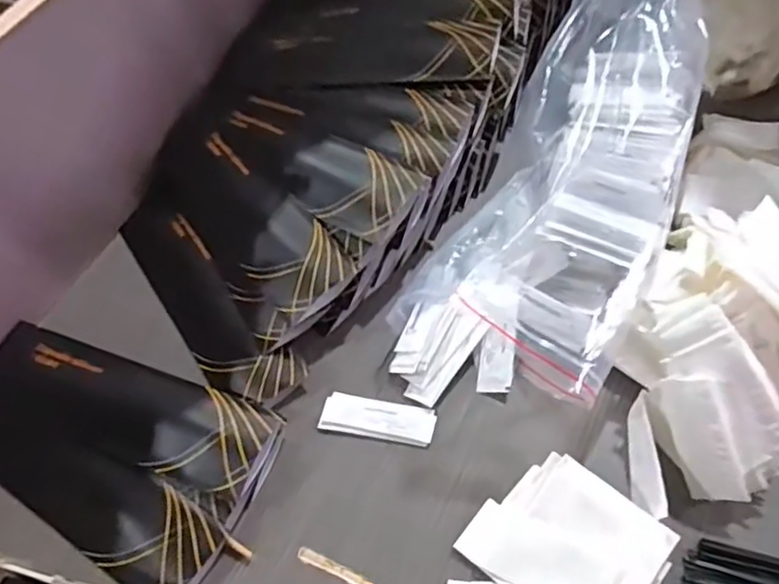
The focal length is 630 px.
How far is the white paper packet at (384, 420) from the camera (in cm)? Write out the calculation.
Edge pixels: (321, 410), (434, 429)
Physical span ≈ 9.5 cm
Apparent span = √((434 - 321)² + (429 - 410)²) = 115 px
Depth = focal length × physical span / apparent span = 630 × 9.5 / 115 = 52.0 cm
